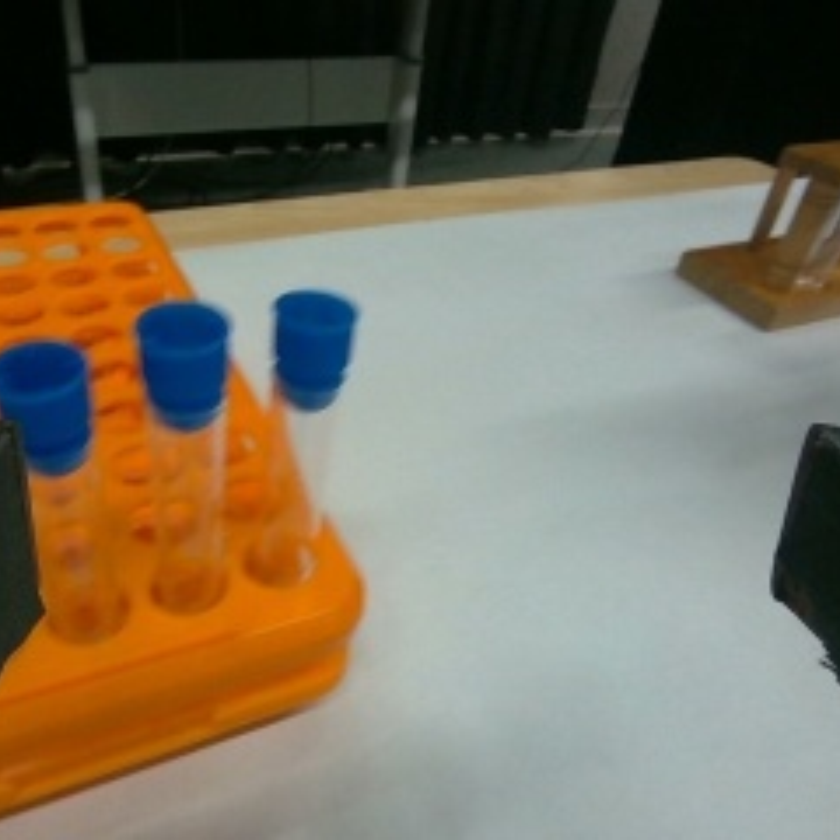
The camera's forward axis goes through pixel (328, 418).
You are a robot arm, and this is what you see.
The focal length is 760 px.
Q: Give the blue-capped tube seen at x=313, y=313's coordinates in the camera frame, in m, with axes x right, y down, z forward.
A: [-0.003, -0.020, 0.142]
